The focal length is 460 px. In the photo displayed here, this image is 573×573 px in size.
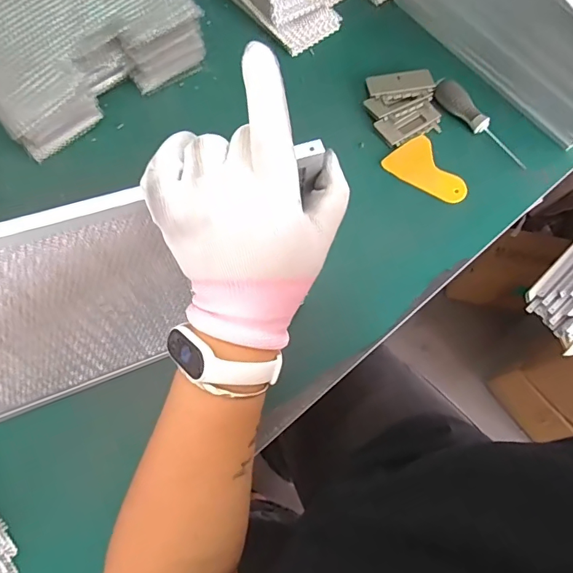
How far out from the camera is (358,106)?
2.014ft

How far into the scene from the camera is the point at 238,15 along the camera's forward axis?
0.66 meters

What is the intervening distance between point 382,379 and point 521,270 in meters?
0.67

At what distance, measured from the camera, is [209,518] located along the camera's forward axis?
1.006ft

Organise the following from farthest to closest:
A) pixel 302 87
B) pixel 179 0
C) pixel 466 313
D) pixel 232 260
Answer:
pixel 466 313, pixel 302 87, pixel 179 0, pixel 232 260

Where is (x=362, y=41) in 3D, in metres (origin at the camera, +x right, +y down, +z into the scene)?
(0.110, -0.356, 0.665)

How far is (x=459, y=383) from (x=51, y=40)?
3.849 feet

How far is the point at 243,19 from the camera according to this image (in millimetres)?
661

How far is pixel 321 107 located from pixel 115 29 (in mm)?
267

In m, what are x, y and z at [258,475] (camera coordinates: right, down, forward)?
(-0.065, 0.437, 1.057)

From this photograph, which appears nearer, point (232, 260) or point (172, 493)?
point (232, 260)

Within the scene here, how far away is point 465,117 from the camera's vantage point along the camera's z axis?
0.59 m

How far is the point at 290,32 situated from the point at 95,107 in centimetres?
27.9

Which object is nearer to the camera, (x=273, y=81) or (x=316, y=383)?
(x=273, y=81)

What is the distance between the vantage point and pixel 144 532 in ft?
1.00

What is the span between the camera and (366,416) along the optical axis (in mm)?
630

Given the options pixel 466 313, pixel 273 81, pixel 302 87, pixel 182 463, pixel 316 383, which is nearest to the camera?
pixel 273 81

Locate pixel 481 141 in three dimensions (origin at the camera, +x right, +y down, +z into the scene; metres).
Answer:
(0.250, -0.186, 0.585)

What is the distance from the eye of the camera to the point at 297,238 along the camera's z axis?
26.7 cm

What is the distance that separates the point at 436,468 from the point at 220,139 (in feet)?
0.81

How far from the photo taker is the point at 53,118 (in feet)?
1.82

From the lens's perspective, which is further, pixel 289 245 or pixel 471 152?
pixel 471 152

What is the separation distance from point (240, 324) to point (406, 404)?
16.57 inches
